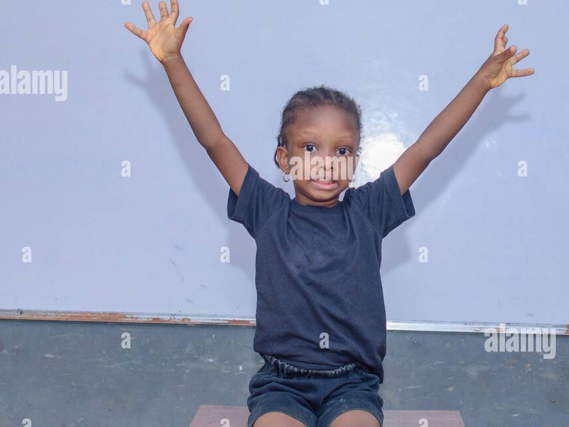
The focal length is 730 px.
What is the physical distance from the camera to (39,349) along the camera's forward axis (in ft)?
8.36

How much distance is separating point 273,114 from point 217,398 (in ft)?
3.17

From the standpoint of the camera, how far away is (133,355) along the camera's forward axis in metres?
2.51

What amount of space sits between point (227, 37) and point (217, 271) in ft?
2.56

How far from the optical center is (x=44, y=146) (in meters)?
2.54

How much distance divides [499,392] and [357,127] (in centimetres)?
107

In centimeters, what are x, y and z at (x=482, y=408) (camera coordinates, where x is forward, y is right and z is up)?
(240, 65, -64)

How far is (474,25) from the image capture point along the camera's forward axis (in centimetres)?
238

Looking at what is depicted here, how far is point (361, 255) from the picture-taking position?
1816 millimetres

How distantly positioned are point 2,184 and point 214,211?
2.42ft

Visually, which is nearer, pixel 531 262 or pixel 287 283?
pixel 287 283

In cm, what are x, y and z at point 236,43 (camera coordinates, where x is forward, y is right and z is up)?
(245, -16, 56)

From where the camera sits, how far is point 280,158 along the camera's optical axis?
196 centimetres

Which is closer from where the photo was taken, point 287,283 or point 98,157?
point 287,283

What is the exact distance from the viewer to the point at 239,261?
245 centimetres

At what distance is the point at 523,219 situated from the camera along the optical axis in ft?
7.78

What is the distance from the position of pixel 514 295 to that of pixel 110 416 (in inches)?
55.5

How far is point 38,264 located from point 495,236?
5.02 ft

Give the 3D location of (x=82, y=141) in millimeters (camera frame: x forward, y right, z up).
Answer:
(2518, -679, 243)

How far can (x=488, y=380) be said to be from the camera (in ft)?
7.85

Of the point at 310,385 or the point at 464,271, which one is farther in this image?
the point at 464,271
